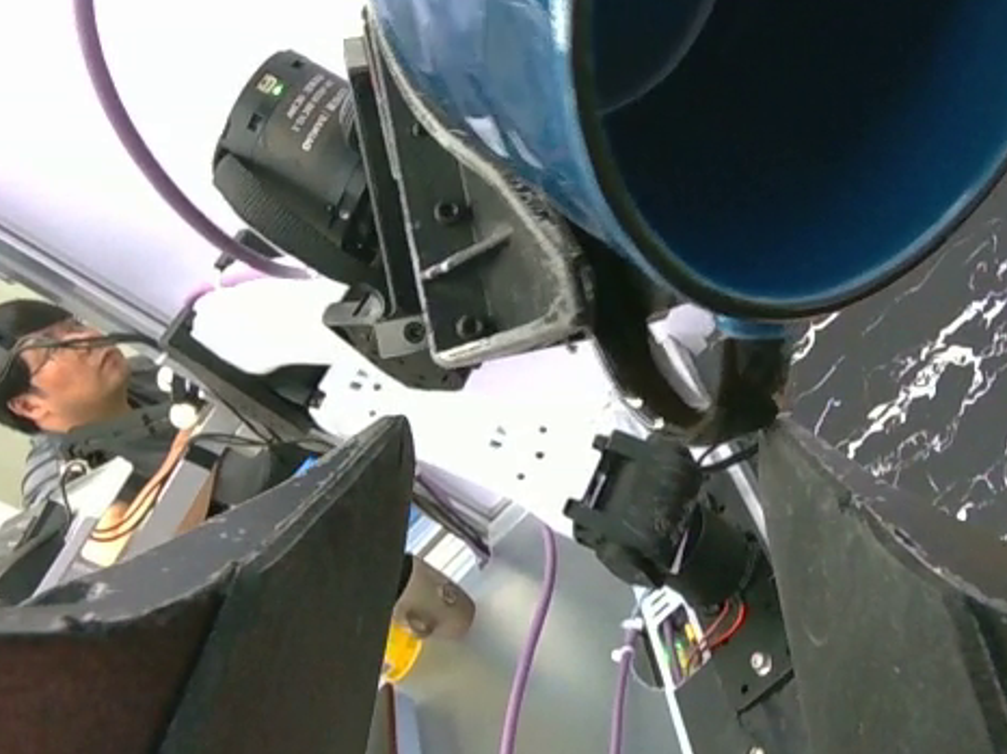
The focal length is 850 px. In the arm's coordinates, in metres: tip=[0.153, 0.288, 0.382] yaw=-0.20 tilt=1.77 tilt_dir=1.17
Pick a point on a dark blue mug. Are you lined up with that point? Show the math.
Dark blue mug: pixel (766, 33)
Going straight down, the gripper lands: below the image
Offset right in the image ≈ 0.063 m
Offset up in the image ≈ 0.057 m
Image right, in the arm's axes = (cos(yaw), sin(yaw)) = (cos(-0.20), sin(-0.20)) = (0.980, -0.199)
Image up, in the arm's axes = (-sin(yaw), cos(yaw)) = (0.199, 0.980)
Move = offset right * image right + offset up * image up = 0.063 * (0.980, -0.199) + 0.057 * (0.199, 0.980) = (0.073, 0.043) m
Target = tip + move = (0.153, 0.288) + (0.073, 0.043) = (0.226, 0.331) m
Distance to move = sqrt(0.073^2 + 0.043^2) = 0.085 m
Lined up (within 0.02 m)? 0.085 >= 0.02, so no
